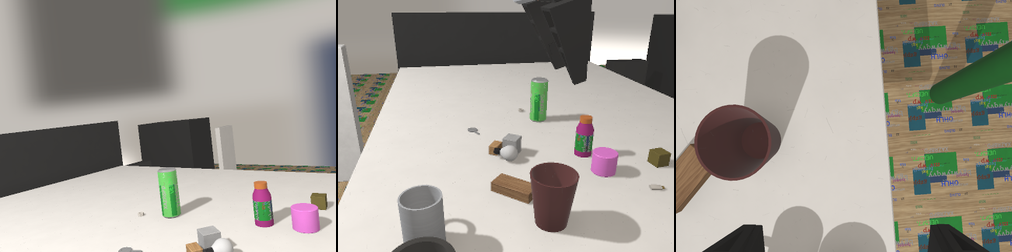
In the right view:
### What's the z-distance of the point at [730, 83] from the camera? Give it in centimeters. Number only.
40.7

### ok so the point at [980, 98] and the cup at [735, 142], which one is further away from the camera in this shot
point at [980, 98]

